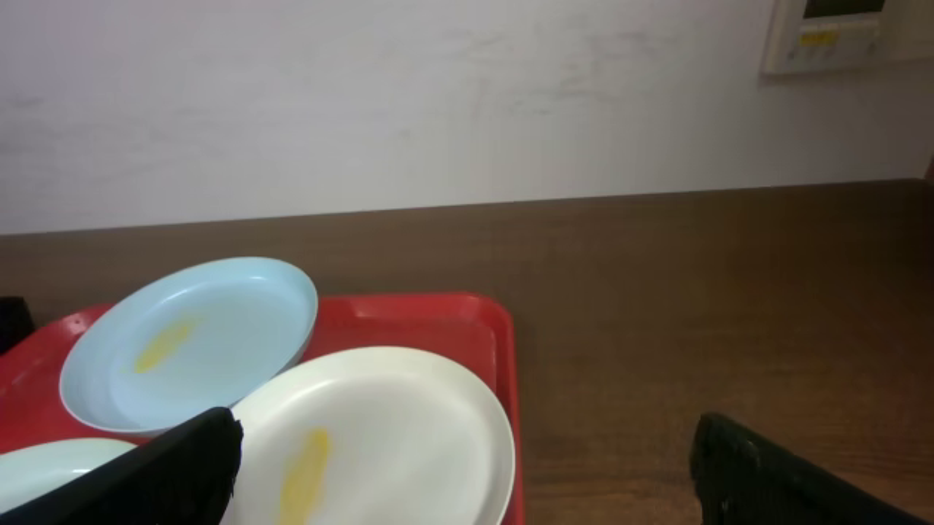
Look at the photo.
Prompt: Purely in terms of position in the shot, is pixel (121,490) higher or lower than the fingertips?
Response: lower

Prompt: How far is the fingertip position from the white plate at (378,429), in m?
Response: 0.230 metres

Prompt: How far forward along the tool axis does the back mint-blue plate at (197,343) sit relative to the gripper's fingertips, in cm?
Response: 25.0 centimetres

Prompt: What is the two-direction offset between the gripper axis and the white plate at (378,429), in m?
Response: left 0.055 metres, down 0.155 metres

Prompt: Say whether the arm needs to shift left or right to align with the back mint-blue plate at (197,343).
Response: left

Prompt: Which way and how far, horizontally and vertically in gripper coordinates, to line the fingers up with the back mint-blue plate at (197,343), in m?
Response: left 0.219 metres, down 0.151 metres

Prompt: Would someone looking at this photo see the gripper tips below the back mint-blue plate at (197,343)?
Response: yes

